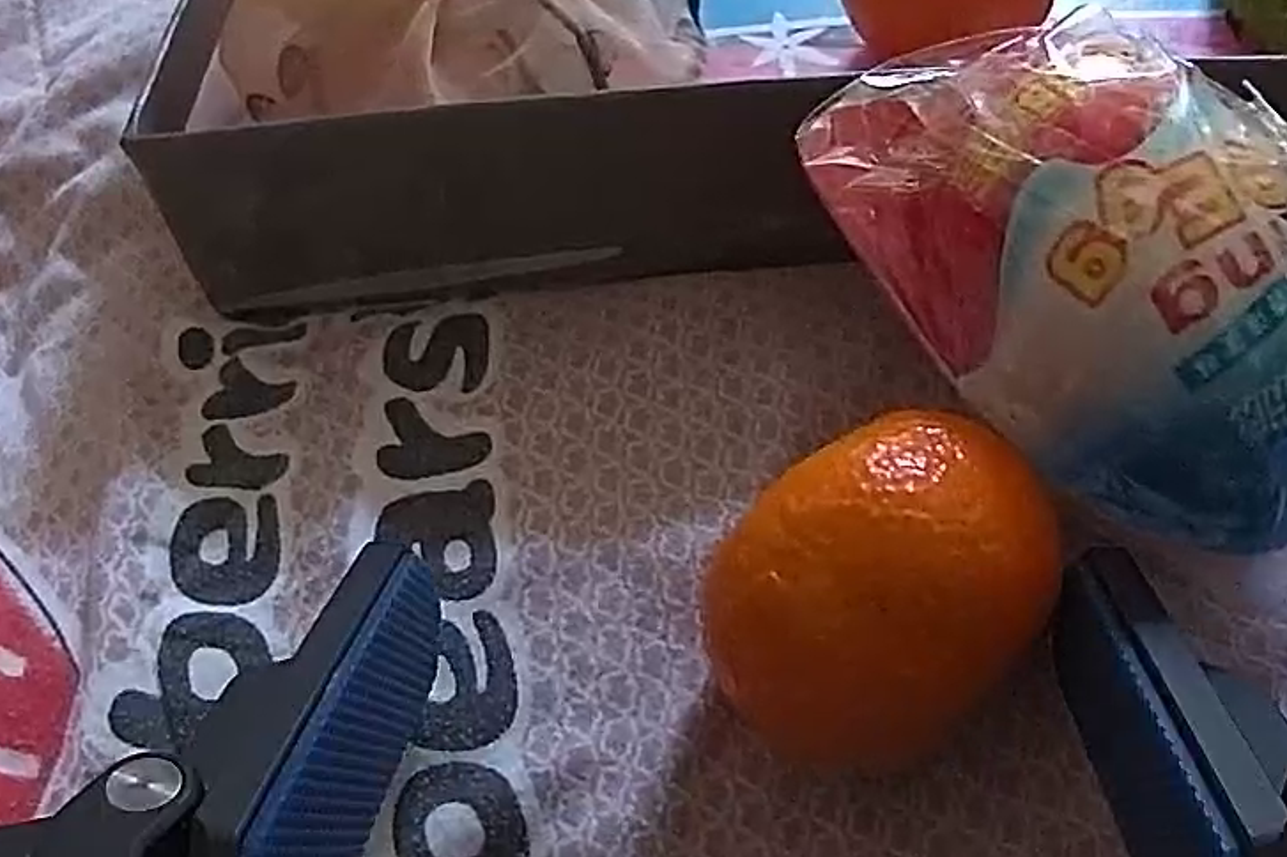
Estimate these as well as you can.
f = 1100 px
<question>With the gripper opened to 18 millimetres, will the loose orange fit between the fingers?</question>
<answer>nope</answer>
